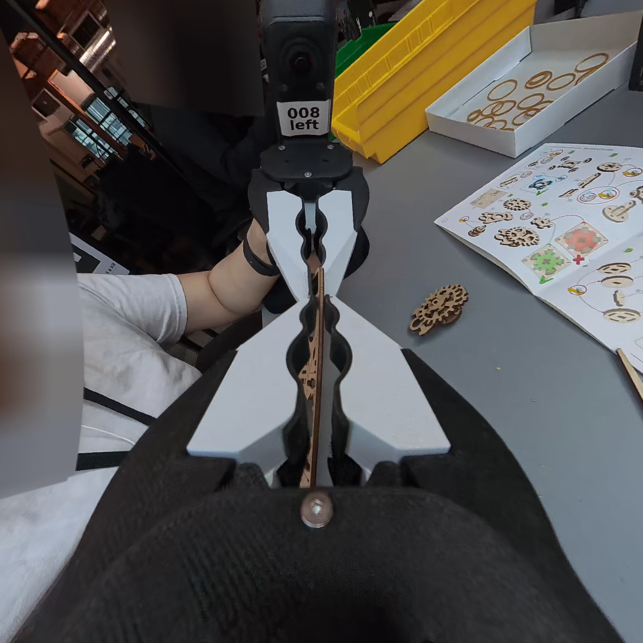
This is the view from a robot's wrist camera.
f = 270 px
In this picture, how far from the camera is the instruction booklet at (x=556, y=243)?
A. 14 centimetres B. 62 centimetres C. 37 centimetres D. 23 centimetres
D
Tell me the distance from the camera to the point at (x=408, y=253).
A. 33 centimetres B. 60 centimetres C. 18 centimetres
A
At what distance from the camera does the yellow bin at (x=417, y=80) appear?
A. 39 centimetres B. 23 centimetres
A
